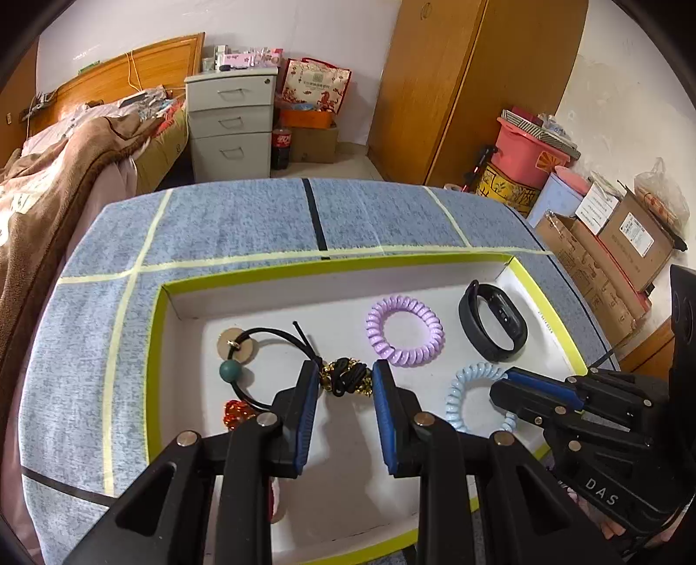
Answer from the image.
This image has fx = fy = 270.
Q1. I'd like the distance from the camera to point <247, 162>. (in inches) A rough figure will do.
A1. 42 in

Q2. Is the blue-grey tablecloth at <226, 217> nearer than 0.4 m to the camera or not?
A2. yes

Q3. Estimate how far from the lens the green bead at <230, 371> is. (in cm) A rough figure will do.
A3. 13 cm

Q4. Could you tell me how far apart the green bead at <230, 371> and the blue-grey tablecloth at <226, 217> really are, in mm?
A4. 151 mm

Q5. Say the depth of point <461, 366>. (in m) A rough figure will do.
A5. 0.16 m

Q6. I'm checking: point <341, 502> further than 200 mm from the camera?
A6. no

